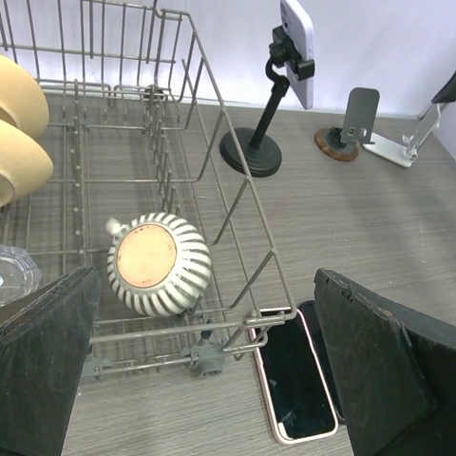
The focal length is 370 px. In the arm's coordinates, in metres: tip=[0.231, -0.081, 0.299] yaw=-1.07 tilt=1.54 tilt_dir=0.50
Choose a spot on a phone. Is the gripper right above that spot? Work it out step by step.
Phone: pixel (294, 389)
Spot straight below the gripper: (136, 421)
Gap right in the image ~ 0.171 m
Gap up in the image ~ 0.038 m
Image right, in the arm's axes = (cos(yaw), sin(yaw)) = (cos(-1.07), sin(-1.07)) = (0.480, -0.877)
Image up, in the arm's axes = (-sin(yaw), cos(yaw)) = (0.877, 0.480)
Move = gap right * image right + gap up * image up = 0.171 * (0.480, -0.877) + 0.038 * (0.877, 0.480) = (0.115, -0.132) m
Target = tip + move = (0.231, -0.081) + (0.115, -0.132) = (0.346, -0.213) m
Length of the move = sqrt(0.115**2 + (-0.132)**2) = 0.175 m
Lined up (within 0.02 m)? 0.175 >= 0.02, so no
